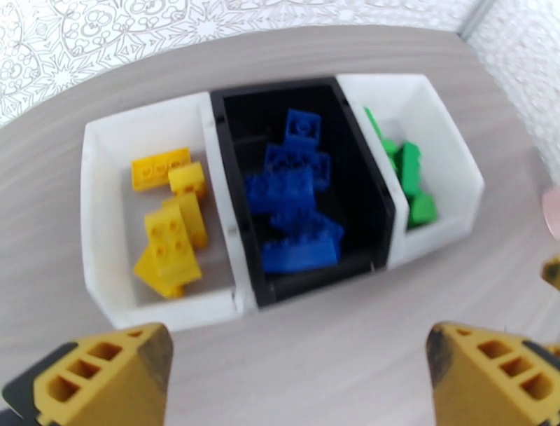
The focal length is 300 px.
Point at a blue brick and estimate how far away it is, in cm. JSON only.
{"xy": [278, 191], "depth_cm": 25.0}
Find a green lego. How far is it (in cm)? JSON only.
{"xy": [423, 214], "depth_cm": 27.3}
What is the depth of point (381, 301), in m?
0.272
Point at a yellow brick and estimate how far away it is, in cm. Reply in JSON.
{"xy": [150, 170], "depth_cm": 26.2}
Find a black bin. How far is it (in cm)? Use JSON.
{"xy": [249, 114], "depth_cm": 26.5}
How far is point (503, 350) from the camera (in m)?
0.062
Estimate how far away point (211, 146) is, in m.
0.214
